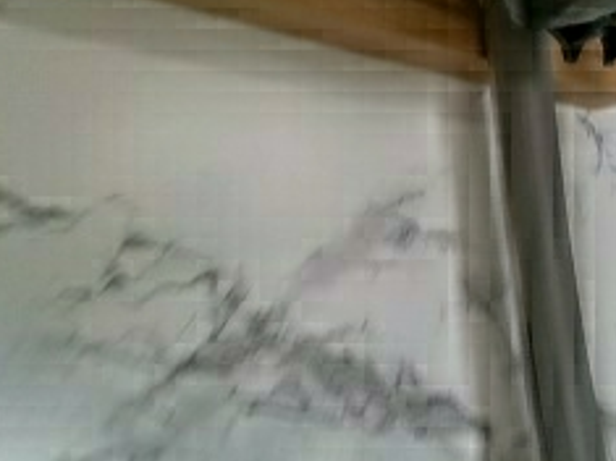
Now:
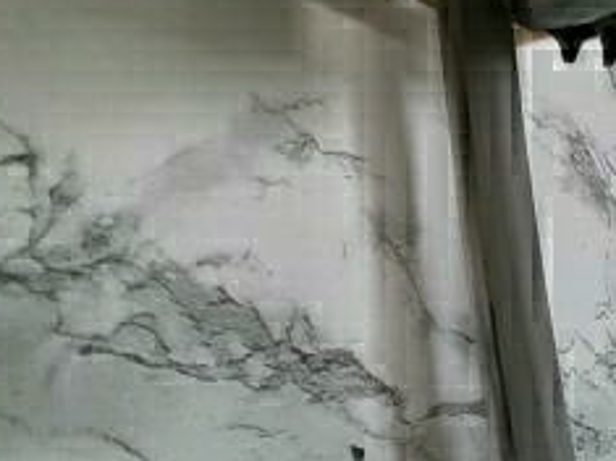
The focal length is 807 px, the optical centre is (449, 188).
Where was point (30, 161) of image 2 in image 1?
[212, 275]
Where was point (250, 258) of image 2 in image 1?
[367, 326]
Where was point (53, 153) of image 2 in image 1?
[228, 267]
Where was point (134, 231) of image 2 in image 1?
[284, 315]
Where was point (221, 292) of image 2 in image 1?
[346, 355]
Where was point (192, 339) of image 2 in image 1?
[325, 394]
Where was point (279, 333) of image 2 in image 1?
[391, 384]
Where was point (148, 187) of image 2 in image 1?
[290, 283]
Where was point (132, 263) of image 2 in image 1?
[283, 339]
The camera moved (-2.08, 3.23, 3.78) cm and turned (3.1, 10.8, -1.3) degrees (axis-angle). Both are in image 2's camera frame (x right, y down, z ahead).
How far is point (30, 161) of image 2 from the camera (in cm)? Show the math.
Match in image 1: (212, 275)
Lens distortion: small
With the camera's turn undone = (212, 275) rotated by (-3.1, -10.8, 1.3) degrees = (30, 321)
Shift in y = 321 - 161 = 160 px
Pixels from centre = 321 - 188 = 133 px
Depth = (focal length · move down - pixels from centre · move ahead) / shift = (807 · 3.23 - 133 · 3.78) / 160 = (2606.61 - 502.74) / 160 = 2103.87 / 160 = 13.1 cm
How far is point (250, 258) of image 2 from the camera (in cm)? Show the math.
Match in image 1: (367, 326)
Lens distortion: small
With the camera's turn undone = (367, 326) rotated by (-3.1, -10.8, 1.3) degrees = (203, 374)
Shift in y = 374 - 258 = 116 px
Pixels from centre = 374 - 188 = 186 px
Depth = (focal length · move down - pixels from centre · move ahead) / shift = (807 · 3.23 - 186 · 3.78) / 116 = (2606.61 - 703.08) / 116 = 1903.53 / 116 = 16.4 cm
